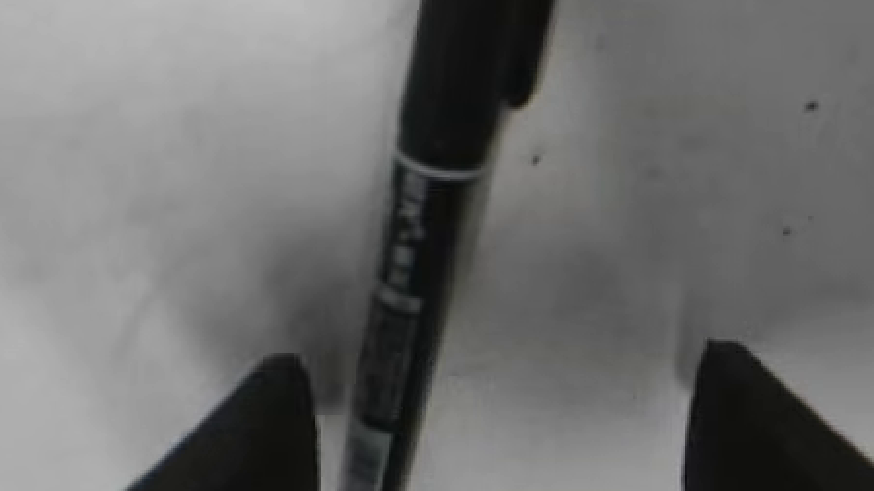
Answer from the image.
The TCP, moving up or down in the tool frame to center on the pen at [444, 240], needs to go 2.6 centimeters up.
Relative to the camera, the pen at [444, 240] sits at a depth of 11.1 centimeters.
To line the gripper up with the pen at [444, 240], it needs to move 0.7 centimeters left.
